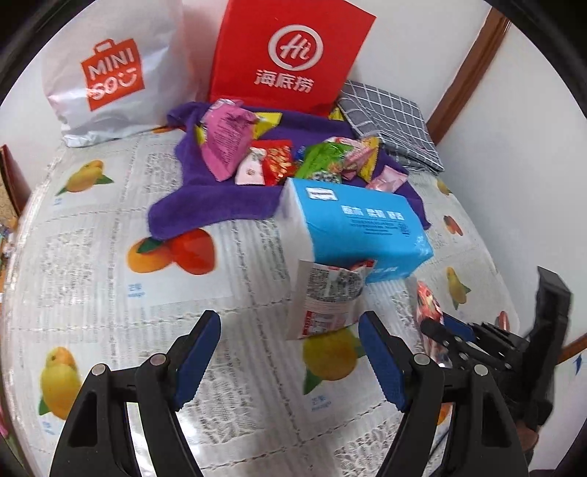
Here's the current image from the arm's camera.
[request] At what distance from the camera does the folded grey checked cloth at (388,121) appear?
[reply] 42.6 cm
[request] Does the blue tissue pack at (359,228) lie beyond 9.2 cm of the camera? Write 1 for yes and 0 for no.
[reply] 1
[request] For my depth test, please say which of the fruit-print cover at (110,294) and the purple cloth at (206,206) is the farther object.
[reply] the purple cloth
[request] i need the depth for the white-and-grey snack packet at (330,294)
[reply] 16.3 cm
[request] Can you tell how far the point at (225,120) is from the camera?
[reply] 21.1 cm
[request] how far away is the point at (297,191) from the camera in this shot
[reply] 18.5 cm
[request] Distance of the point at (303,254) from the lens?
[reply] 17.3 cm
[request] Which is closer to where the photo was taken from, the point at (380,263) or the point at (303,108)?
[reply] the point at (380,263)
